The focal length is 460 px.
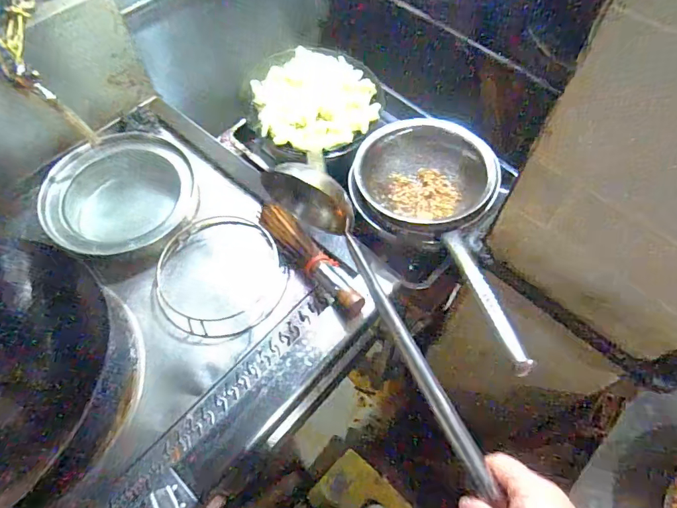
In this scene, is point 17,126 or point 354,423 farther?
point 354,423

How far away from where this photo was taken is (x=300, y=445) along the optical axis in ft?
4.722

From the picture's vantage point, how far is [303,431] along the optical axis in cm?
145.0

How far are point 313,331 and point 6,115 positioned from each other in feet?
2.497

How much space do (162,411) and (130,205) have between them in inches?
20.85

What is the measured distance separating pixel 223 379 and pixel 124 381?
0.538 ft

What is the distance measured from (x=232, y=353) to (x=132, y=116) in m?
0.631

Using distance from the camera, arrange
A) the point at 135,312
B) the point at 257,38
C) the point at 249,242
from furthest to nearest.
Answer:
1. the point at 257,38
2. the point at 249,242
3. the point at 135,312

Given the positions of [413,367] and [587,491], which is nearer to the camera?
[413,367]

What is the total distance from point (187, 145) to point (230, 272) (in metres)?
0.375

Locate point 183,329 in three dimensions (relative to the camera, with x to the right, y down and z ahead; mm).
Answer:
(-282, 138, 826)

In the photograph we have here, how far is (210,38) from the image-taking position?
4.070 ft

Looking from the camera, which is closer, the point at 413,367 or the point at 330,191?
the point at 413,367

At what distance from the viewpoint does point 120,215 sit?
1.061 meters

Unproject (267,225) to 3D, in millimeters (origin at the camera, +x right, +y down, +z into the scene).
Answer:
(-141, -57, 902)

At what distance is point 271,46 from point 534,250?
0.970 metres

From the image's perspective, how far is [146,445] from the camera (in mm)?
726

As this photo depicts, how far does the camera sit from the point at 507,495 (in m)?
0.379

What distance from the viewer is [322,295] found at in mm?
873

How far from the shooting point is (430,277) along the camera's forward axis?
880mm

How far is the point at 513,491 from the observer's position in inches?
14.62

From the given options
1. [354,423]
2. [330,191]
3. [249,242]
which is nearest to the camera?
[330,191]

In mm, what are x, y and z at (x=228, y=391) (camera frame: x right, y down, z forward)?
(-188, 234, 774)
